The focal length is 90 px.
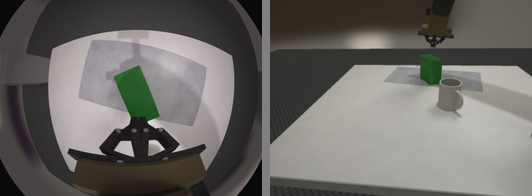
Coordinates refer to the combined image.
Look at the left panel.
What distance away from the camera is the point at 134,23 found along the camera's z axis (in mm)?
1049

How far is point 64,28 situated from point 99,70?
2.216 metres

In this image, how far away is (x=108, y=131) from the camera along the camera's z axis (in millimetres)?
274

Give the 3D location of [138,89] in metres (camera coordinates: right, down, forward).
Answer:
(0.012, -0.014, 0.149)

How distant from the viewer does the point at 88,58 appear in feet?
0.823

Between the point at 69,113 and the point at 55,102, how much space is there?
0.097 meters

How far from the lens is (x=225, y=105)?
21.6 centimetres

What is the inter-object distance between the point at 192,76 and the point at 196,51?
94 mm

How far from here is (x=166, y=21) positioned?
38.90 inches

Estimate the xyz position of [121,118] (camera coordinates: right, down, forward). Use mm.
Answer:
(-30, 60, 263)

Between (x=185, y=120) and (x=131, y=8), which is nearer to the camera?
(x=185, y=120)

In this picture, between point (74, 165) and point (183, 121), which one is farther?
point (74, 165)

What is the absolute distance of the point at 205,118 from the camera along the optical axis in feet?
0.766

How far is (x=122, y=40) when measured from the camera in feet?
0.767

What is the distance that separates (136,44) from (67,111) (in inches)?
13.40

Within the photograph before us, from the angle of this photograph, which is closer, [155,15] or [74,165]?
[74,165]

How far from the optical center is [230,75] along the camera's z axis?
19.8 cm
